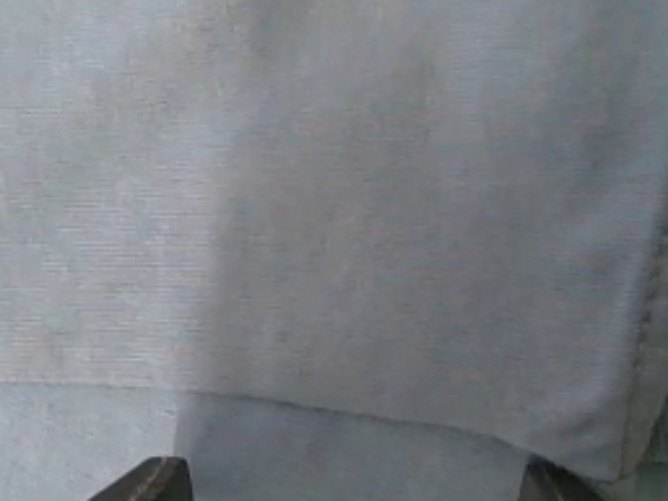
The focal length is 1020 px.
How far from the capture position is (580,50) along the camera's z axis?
5.41 inches

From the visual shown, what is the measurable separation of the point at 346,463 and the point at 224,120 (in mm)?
53

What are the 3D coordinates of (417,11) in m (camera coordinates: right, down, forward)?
(0.012, -0.032, 0.144)

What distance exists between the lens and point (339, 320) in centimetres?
14.8

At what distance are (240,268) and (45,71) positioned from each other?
0.137ft

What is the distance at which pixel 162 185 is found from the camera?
0.15 metres

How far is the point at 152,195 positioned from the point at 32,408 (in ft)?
0.13

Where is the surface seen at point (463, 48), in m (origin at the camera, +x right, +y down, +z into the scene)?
(0.018, -0.027, 0.142)

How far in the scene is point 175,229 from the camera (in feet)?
0.50

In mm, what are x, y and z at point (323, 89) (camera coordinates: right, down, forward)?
(-1, -22, 147)

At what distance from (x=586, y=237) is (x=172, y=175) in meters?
0.06

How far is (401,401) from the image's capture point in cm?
14.7

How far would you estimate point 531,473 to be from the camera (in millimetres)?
139

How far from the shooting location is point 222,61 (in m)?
0.15

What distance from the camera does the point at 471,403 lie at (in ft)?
0.47

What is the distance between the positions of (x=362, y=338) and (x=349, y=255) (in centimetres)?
1.2

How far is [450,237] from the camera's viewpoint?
0.14 m

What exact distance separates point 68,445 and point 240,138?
5.7 centimetres
